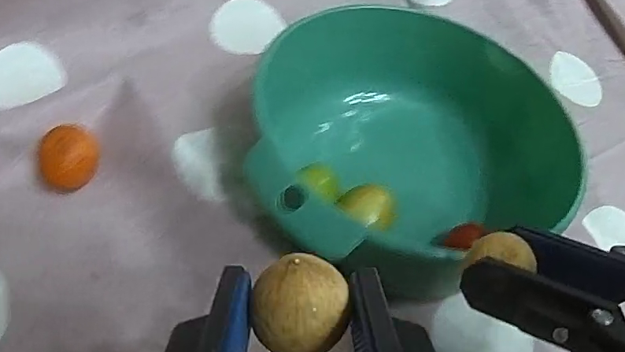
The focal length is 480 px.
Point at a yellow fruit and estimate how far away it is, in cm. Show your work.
Pixel: (302, 291)
Endpoints: (251, 306), (348, 306)
Size in the image = 348 - 251 = 97 px
Actual size ~ 2.2 cm
Distance from the camera = focal length * actual size / size in the image = 480 * 2.2 / 97 = 10.9 cm
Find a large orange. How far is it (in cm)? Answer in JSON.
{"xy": [70, 149], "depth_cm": 26.6}
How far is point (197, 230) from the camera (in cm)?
25.4
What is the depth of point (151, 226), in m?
0.268
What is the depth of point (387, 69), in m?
0.352
